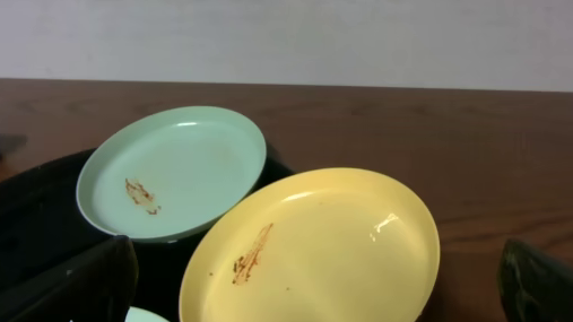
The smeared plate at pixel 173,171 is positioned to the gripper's left.
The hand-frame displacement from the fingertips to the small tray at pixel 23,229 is 0.280 metres left, 0.156 metres down and 0.207 metres forward.
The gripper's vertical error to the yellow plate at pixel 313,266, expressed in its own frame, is 0.131 metres down.
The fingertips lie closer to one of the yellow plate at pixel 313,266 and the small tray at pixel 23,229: the yellow plate.
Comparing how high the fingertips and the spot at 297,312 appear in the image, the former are higher.
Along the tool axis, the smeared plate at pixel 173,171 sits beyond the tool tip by 0.275 metres.
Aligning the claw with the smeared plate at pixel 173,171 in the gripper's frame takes 0.153 metres left and 0.129 metres down.
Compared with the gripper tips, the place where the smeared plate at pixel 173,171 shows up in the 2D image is higher.
